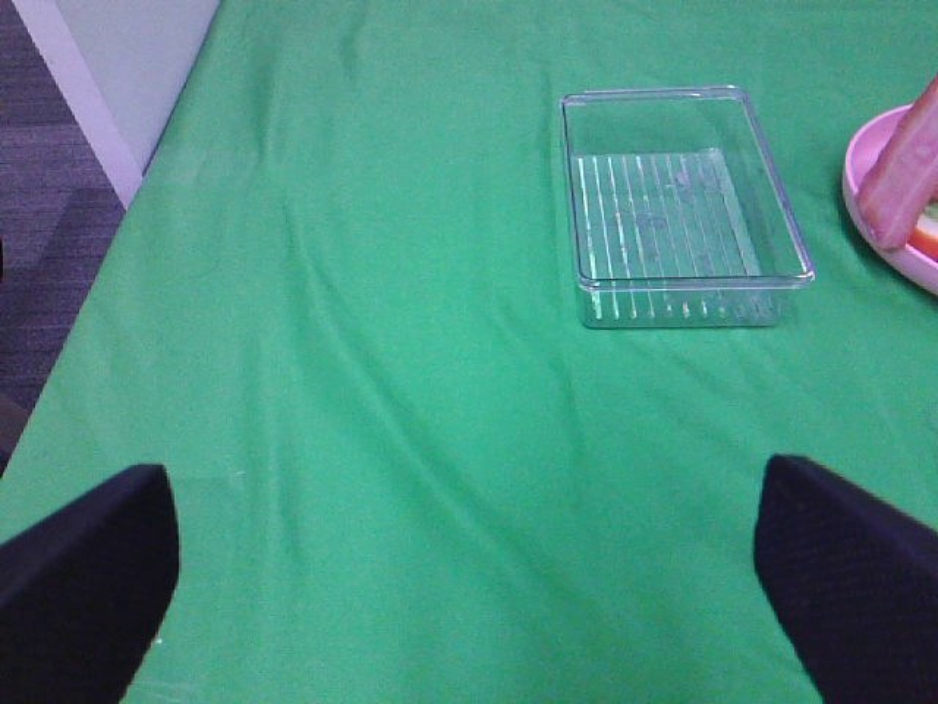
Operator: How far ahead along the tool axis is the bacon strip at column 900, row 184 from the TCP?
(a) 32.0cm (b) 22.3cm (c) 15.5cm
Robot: a
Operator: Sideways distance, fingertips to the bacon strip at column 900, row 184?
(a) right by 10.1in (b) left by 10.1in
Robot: a
